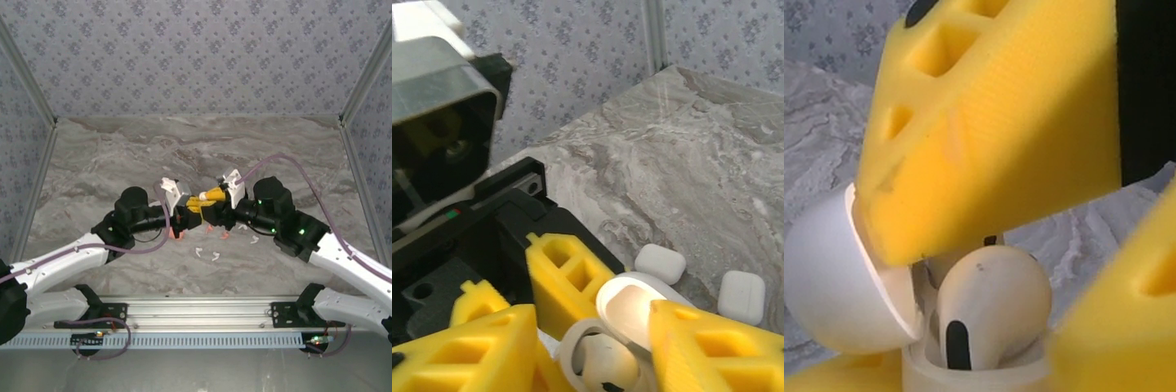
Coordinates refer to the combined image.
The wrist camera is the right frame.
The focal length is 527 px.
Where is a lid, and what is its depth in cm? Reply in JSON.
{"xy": [834, 277], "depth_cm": 6.0}
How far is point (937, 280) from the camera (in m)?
0.08
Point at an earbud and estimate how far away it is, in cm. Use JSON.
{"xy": [992, 297], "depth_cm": 6.8}
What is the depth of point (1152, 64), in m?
0.11
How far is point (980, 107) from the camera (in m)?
0.08
